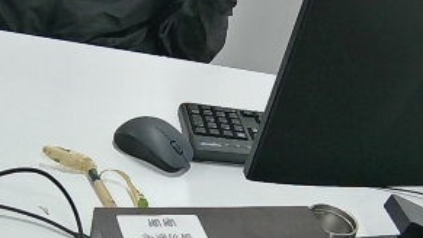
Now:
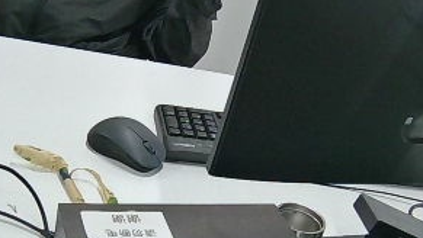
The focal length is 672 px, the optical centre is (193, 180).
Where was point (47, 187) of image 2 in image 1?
[78, 190]
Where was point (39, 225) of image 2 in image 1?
[73, 228]
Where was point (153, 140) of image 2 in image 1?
[180, 139]
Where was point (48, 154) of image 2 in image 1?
[77, 155]
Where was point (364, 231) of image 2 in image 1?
[395, 232]
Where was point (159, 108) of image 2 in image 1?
[183, 106]
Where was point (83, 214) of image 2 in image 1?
[119, 218]
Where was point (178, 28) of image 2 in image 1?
[192, 26]
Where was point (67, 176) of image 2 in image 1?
[96, 177]
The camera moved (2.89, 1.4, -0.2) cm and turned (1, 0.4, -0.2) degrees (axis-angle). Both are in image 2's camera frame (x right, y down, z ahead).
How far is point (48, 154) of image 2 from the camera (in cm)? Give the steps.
Match in image 1: (77, 155)
Lens distortion: small
Corrected for the turn = (77, 155) rotated by (-1, -0.4, 0.2) degrees = (72, 166)
Disparity in x = 72 - 48 = 24 px
Pixels from centre = 72 - 193 = -121 px
Depth = (focal length × move right - pixels from centre × move ahead) / disparity = (672 × 2.89 - (-121) × (-0.2)) / 24 = (1942.08 - 24.2) / 24 = 1917.88 / 24 = 79.9 cm
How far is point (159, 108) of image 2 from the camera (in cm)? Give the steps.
Match in image 1: (183, 106)
Lens distortion: small
Corrected for the turn = (183, 106) rotated by (-1, -0.4, 0.2) degrees = (179, 118)
Disparity in x = 179 - 159 = 20 px
Pixels from centre = 179 - 193 = -14 px
Depth = (focal length × move right - pixels from centre × move ahead) / disparity = (672 × 2.89 - (-14) × (-0.2)) / 20 = (1942.08 - 2.8) / 20 = 1939.28 / 20 = 97.0 cm
